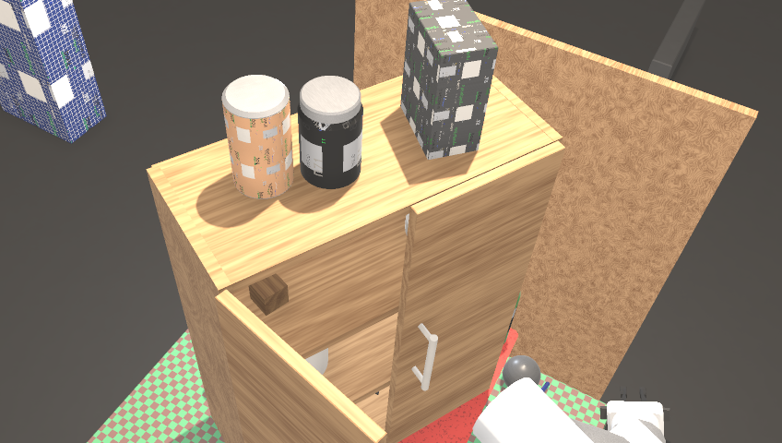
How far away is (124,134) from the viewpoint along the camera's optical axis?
107.62 inches

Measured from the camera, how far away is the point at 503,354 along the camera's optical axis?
1385 millimetres

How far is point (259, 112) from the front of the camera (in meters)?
0.72

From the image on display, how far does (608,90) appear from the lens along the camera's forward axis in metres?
1.33

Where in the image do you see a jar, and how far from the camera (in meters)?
(330, 132), 0.756 meters

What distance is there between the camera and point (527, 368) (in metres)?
1.29

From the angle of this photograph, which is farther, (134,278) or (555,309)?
(134,278)

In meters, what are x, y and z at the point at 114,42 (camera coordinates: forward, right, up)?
(3.086, -1.137, 0.735)

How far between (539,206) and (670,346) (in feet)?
4.96

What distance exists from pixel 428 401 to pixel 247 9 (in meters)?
2.52

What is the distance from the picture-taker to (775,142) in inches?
114.65

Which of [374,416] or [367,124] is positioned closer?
[367,124]

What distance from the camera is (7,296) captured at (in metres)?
2.24

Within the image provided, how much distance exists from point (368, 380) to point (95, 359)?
1.31 m

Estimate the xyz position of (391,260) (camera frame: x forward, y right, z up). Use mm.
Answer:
(1010, 1, -53)

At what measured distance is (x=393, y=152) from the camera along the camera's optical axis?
0.87m

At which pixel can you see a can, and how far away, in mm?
[259,136], 738 mm

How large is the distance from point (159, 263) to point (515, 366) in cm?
142.2

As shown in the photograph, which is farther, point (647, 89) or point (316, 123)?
point (647, 89)
